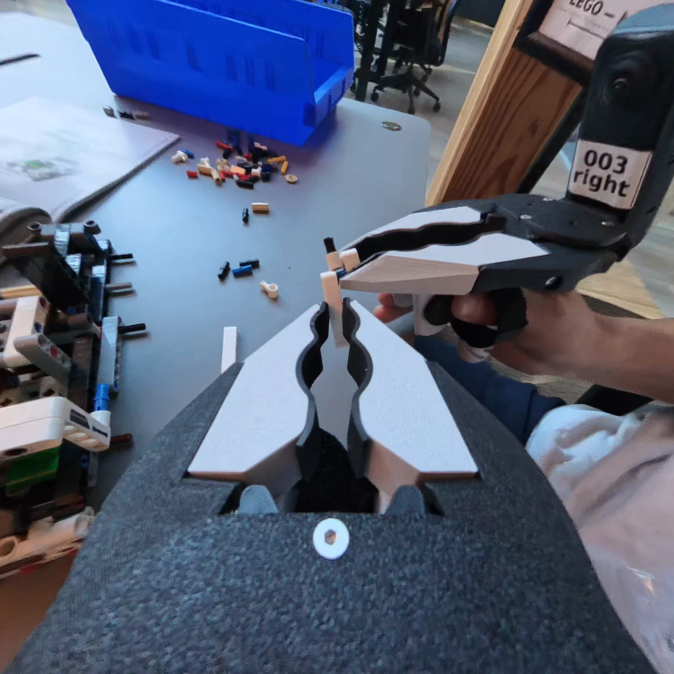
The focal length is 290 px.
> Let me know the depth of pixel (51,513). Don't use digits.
One hundred seven millimetres
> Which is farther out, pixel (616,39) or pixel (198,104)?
Pixel (198,104)
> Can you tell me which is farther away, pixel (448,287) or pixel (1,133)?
Pixel (1,133)
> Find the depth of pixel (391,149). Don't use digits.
Four hundred fourteen millimetres
